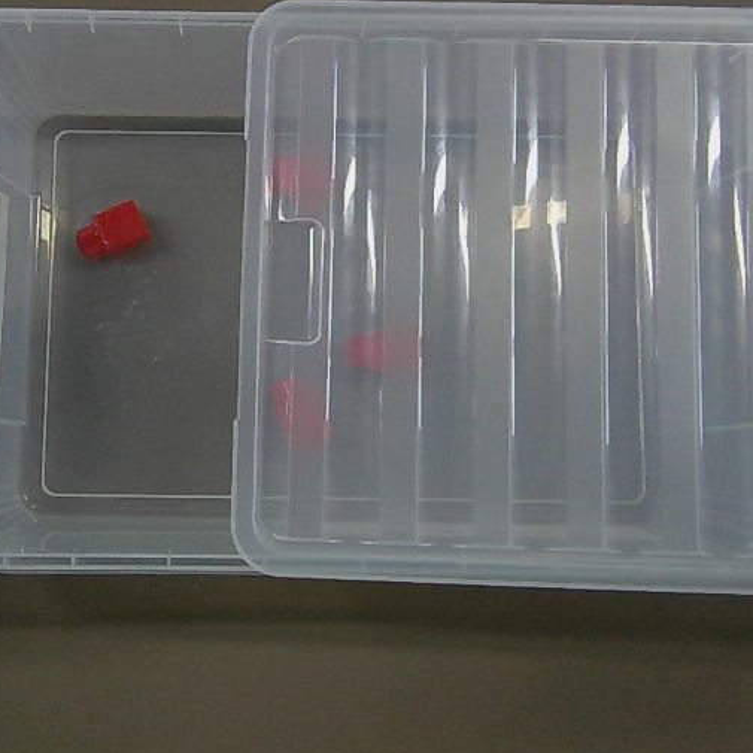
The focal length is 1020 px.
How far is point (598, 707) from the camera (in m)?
0.820
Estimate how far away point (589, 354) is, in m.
0.675
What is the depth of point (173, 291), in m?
0.854
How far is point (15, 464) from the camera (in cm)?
84.1
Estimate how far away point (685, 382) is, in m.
0.669
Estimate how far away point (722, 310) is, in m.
0.677
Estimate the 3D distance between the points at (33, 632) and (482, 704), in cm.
36.6
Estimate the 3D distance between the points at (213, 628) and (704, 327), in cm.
44.1
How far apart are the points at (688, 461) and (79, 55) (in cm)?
58.1
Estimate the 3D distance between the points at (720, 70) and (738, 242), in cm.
13.3
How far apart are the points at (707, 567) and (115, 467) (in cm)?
44.7
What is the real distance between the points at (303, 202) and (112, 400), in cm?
26.1
